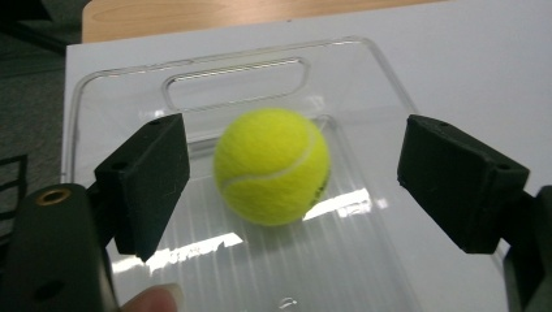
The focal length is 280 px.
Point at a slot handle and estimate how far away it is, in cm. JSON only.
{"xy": [236, 82], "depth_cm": 23.8}
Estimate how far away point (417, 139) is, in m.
0.094
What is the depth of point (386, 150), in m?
0.216
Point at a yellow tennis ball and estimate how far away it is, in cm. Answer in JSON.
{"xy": [272, 167], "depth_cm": 13.4}
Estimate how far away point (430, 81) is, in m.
0.257
